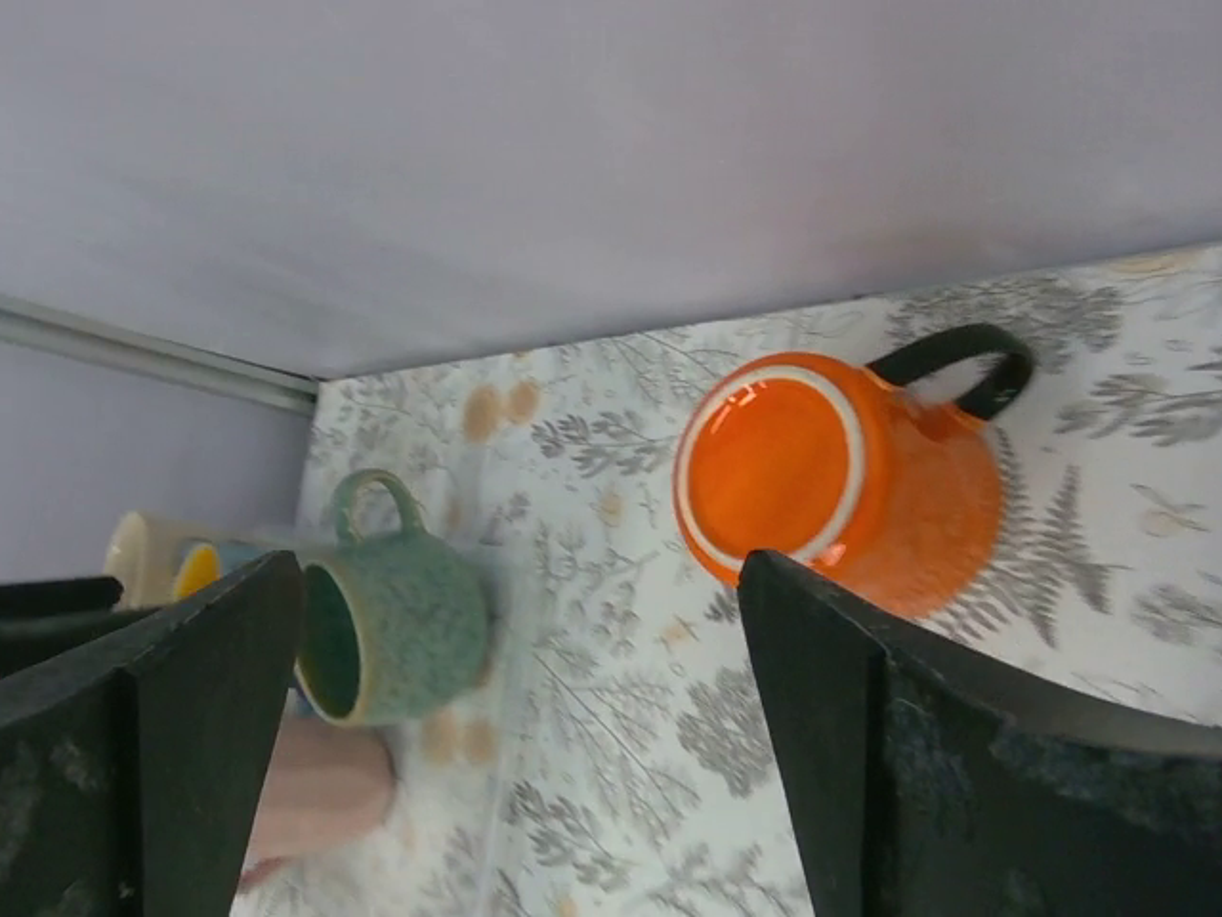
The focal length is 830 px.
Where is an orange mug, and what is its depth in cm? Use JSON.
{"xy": [841, 476], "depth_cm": 25.0}
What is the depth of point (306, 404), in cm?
74.5
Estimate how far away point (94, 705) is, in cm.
8.0
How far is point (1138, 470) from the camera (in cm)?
26.5
